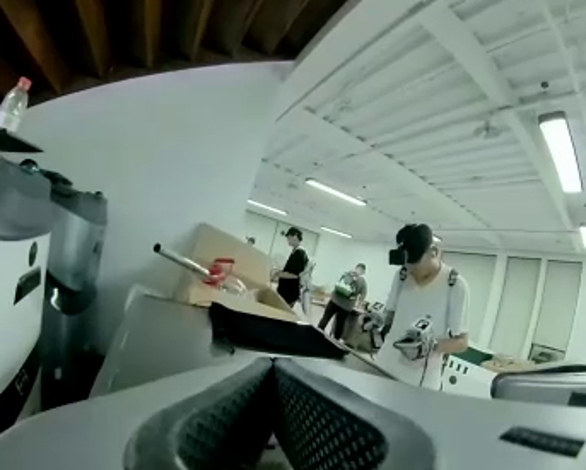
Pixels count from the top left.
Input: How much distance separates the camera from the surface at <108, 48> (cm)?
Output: I'd estimate 101 centimetres.
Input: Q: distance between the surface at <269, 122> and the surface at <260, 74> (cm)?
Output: The distance is about 37 centimetres.
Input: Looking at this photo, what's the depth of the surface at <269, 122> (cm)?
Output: It's about 188 centimetres away.
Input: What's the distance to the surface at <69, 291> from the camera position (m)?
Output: Approximately 0.80 metres.
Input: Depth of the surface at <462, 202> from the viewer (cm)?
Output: 374 centimetres or so.
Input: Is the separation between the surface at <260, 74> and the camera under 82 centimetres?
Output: No
